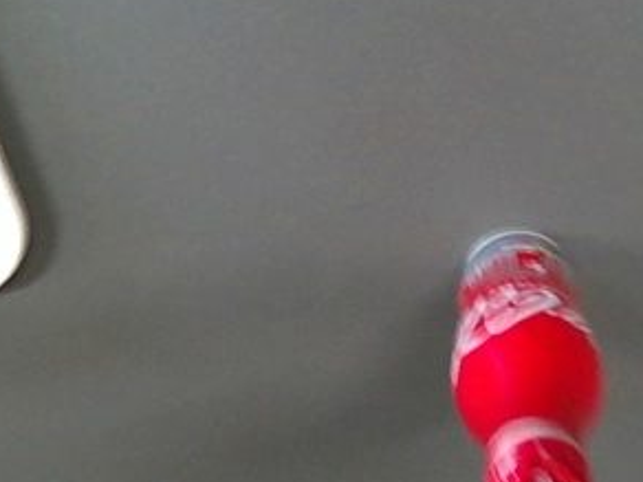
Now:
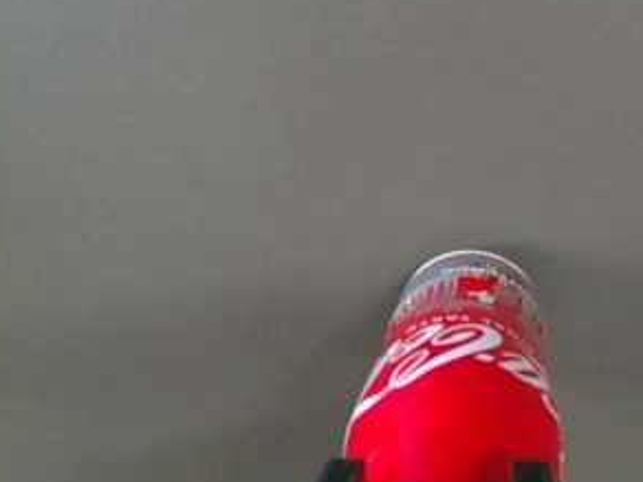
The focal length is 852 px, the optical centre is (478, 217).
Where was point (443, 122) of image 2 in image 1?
[490, 134]
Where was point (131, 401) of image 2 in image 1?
[244, 365]
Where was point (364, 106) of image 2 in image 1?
[426, 123]
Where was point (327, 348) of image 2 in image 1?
[400, 318]
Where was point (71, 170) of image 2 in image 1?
[193, 182]
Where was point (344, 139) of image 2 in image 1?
[411, 150]
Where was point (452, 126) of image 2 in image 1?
[497, 137]
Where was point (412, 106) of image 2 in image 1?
[465, 122]
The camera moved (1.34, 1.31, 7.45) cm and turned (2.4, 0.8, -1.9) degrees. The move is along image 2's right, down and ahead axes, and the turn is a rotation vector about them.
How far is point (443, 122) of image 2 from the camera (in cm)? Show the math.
Same point in image 1: (490, 134)
Lens distortion: small
Corrected for the turn = (490, 134) rotated by (-2.4, -0.8, 1.9) degrees = (480, 170)
Parallax in y = 170 − 122 = 48 px
Pixels from centre = 170 − 217 = -47 px
Depth = (focal length × move down − pixels from centre × move ahead) ÷ parallax = (852 × 1.31 − (-47) × 7.45) ÷ 48 = (1116.12 − (-350.15)) ÷ 48 = 1466.27 ÷ 48 = 30.5 cm
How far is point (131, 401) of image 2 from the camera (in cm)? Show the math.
Same point in image 1: (244, 365)
Lens distortion: small
Corrected for the turn = (244, 365) rotated by (-2.4, -0.8, 1.9) degrees = (224, 395)
Parallax in x = 224 − 131 = 93 px
Pixels from centre = 224 − 478 = -254 px
Depth = (focal length × move right − pixels from centre × move ahead) ÷ parallax = (852 × 1.34 − (-254) × 7.45) ÷ 93 = (1141.68 − (-1892.3)) ÷ 93 = 3033.98 ÷ 93 = 32.6 cm
